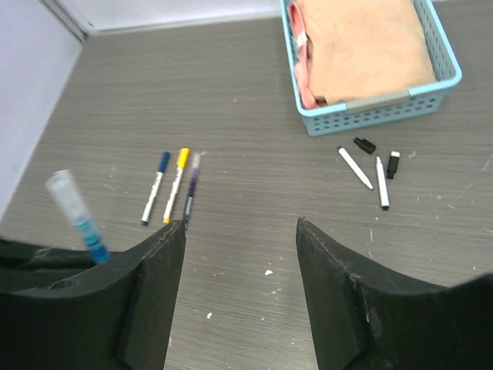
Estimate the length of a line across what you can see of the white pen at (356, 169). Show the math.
True span: about 8.2 cm
Edge pixels: (338, 147), (372, 189)
Apparent span = sqrt((372 - 338)^2 + (189 - 147)^2) = 54 px
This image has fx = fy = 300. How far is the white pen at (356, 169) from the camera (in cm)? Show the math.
Distance = focal length * true span / apparent span = 300 * 8.2 / 54 = 45.6 cm
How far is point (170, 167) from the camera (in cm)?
55.6
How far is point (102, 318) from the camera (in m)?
0.065
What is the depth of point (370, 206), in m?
0.431
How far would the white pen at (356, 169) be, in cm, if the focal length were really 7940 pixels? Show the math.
Distance = focal length * true span / apparent span = 7940 * 8.2 / 54 = 1205.7 cm
